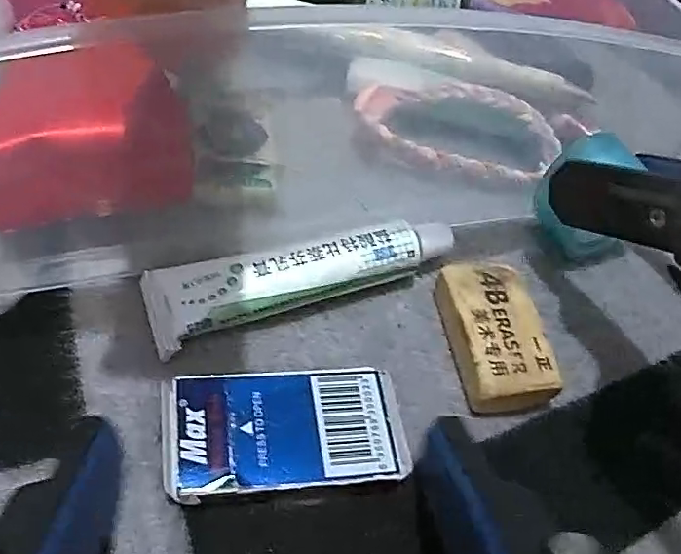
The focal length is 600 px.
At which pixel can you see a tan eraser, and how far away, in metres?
(498, 342), 0.144 metres

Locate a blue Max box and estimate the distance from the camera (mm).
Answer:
(283, 438), 121 mm

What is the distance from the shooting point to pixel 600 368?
0.522ft

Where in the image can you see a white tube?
[289,282]

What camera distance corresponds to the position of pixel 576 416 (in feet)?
0.481

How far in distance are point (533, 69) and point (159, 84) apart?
0.291 feet

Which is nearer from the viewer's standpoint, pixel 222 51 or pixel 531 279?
pixel 222 51

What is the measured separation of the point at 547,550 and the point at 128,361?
0.329 feet

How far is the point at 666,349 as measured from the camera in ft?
0.554

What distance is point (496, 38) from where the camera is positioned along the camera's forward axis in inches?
4.88

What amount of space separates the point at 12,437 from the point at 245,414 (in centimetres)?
5.3

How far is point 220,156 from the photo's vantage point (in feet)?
0.411

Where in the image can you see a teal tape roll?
(594,149)

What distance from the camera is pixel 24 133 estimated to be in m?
0.099

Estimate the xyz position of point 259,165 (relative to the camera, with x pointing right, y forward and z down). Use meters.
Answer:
(-0.018, 0.131, -0.025)

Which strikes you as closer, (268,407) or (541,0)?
(268,407)

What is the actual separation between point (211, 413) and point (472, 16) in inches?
4.03

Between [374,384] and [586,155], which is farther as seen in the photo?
[586,155]

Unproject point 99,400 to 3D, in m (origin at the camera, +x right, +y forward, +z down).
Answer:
(-0.054, 0.126, 0.028)

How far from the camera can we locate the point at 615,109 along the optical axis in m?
0.161

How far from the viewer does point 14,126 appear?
0.097 metres
